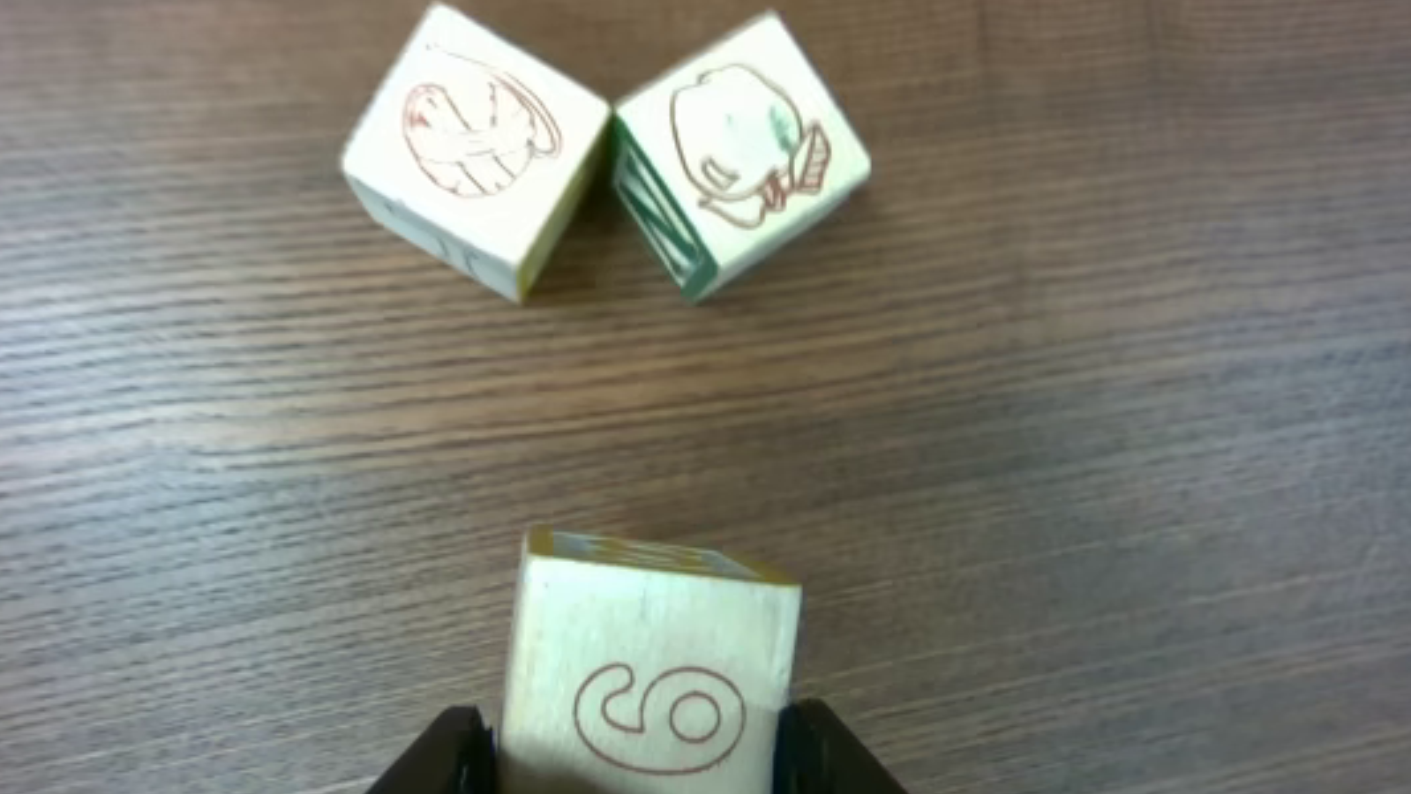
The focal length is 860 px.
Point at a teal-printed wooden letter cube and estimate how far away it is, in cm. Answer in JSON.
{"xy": [739, 154], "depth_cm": 13.0}
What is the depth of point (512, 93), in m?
0.13
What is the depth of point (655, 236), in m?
0.15
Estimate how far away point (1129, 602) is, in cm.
16.8
